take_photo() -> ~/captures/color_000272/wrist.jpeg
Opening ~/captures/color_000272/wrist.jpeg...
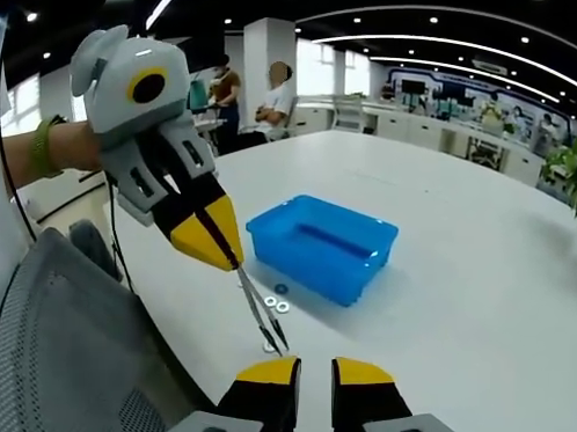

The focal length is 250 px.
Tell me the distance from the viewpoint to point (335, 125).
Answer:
approximately 3046 mm
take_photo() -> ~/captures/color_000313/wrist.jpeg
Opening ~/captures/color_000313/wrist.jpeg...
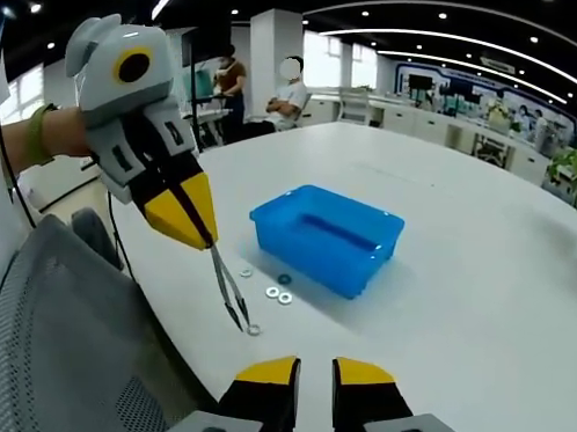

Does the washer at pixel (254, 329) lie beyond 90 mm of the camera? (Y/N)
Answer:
Y
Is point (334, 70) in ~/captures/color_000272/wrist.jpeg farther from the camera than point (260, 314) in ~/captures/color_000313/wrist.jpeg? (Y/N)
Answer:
Y
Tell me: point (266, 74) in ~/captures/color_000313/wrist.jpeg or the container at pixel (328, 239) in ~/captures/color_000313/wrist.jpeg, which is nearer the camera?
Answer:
the container at pixel (328, 239) in ~/captures/color_000313/wrist.jpeg
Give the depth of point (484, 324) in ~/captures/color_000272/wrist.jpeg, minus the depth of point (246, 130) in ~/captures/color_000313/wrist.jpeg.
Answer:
-2103 mm
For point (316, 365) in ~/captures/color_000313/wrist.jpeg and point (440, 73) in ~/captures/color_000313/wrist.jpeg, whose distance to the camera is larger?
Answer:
point (440, 73) in ~/captures/color_000313/wrist.jpeg
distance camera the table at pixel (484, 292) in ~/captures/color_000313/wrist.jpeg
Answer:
approximately 232 mm
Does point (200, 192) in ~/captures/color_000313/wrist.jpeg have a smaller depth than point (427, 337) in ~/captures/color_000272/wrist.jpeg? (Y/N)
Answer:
Y
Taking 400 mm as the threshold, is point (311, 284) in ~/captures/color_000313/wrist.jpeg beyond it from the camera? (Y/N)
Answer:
N
